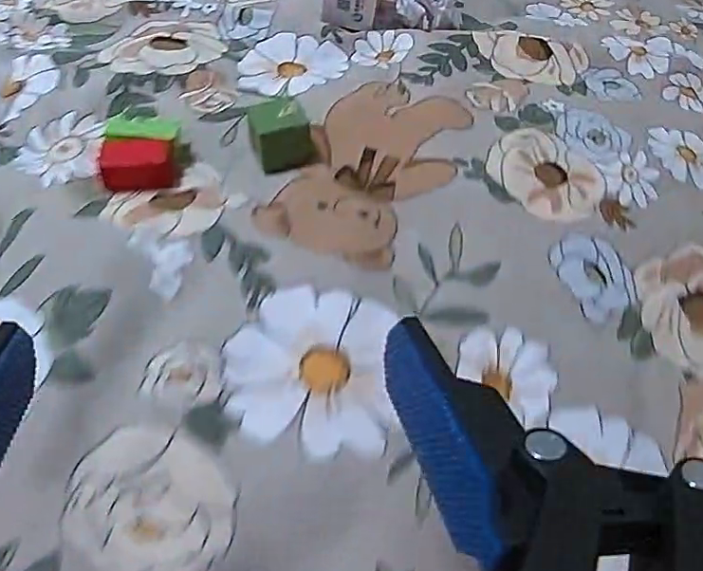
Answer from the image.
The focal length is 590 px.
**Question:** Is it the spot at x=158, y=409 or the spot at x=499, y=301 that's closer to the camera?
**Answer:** The spot at x=158, y=409.

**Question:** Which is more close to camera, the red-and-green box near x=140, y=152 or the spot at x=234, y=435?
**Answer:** The spot at x=234, y=435.

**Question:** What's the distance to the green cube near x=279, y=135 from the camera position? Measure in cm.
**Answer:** 30.3 cm.

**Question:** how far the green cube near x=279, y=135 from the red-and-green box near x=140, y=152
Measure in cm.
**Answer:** 7.6 cm.

